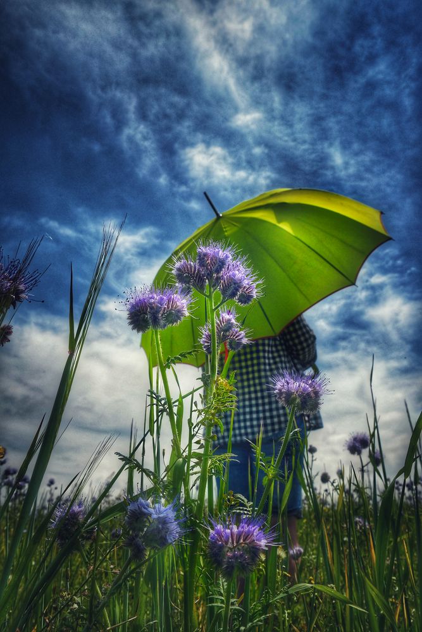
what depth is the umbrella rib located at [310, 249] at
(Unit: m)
2.47
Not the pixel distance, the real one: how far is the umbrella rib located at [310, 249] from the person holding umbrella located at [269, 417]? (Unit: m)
0.76
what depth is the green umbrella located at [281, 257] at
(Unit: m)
2.43
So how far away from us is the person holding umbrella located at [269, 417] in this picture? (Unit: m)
2.50
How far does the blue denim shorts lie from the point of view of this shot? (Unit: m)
2.31
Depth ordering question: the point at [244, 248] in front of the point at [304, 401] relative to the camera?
no
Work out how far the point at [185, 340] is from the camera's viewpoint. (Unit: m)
2.27
